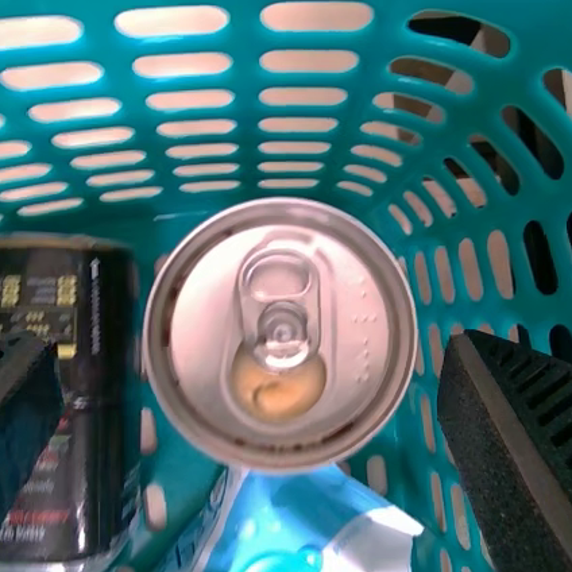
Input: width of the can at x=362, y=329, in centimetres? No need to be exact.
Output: 6
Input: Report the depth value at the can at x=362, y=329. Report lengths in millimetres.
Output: 109
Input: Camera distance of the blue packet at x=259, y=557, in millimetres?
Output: 200
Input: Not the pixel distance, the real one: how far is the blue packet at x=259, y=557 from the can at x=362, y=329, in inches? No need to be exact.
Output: 5
